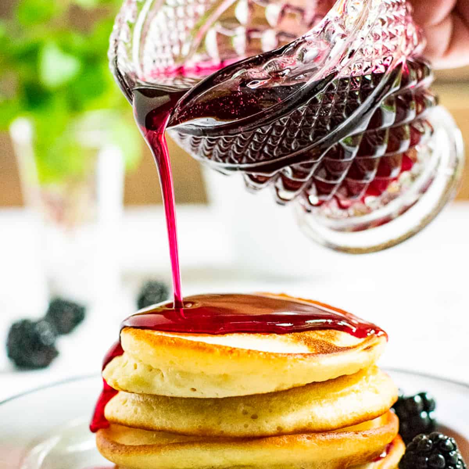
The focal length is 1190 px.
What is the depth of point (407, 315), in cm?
63.1
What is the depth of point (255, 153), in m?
0.452
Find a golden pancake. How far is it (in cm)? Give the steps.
Pixel: (262, 408)
Edges: (110, 419), (396, 398)
Apparent size = √((396 - 110)² + (419 - 398)²) = 287 px
True size ≈ 9.6 cm
Depth = focal length · true size / apparent size = 1190 · 9.6 / 287 = 39.8 cm
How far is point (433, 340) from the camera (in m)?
0.583
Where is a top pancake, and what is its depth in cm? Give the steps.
Pixel: (236, 362)
Edges: (105, 369), (382, 351)
Apparent size = √((382 - 105)² + (369 - 351)²) = 278 px
True size ≈ 9.0 cm
Depth = focal length · true size / apparent size = 1190 · 9.0 / 278 = 38.5 cm
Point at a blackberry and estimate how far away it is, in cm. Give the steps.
Pixel: (31, 344)
Edges: (6, 342), (54, 344)
Apparent size = √((54 - 6)² + (344 - 342)²) = 48 px
True size ≈ 2.3 cm
Depth = focal length · true size / apparent size = 1190 · 2.3 / 48 = 57.0 cm
